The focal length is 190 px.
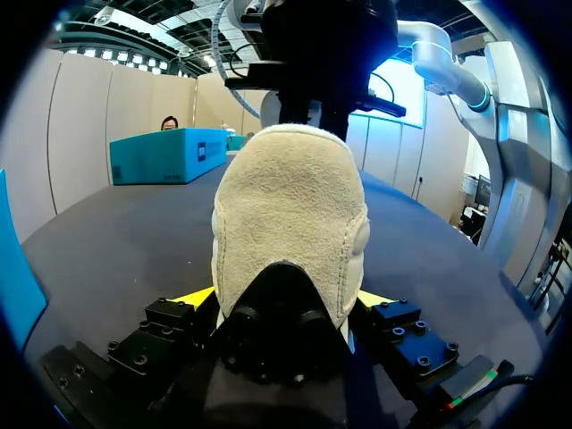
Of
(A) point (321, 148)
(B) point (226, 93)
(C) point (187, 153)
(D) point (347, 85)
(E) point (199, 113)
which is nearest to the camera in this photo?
(A) point (321, 148)

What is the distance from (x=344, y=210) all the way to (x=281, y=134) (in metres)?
0.036

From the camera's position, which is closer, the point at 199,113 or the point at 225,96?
the point at 225,96

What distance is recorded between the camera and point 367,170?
2067 mm

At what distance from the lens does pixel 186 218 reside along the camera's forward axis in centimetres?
25.5

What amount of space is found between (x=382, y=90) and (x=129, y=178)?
1.873 metres

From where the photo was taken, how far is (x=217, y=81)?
205.7 centimetres

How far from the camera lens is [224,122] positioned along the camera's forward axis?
2.294m

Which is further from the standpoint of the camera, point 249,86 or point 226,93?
point 226,93

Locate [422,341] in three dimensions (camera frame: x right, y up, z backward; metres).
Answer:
(0.049, -0.043, -0.042)

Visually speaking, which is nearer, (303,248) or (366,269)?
(303,248)

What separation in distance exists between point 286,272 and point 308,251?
1.1cm

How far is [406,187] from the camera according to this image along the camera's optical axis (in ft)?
6.780

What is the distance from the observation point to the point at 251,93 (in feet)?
6.760

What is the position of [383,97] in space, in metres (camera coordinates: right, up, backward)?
(0.886, 1.078, -1.253)

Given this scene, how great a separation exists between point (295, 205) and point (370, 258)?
172 mm

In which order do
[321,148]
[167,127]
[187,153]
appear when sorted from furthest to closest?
[167,127] > [187,153] > [321,148]

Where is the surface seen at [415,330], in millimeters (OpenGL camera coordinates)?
(52, -44, -51)

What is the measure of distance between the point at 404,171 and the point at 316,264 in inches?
100.11

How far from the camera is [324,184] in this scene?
6.5 cm

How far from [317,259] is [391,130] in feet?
7.814

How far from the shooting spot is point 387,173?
2002 mm

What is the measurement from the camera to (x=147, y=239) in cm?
19.4
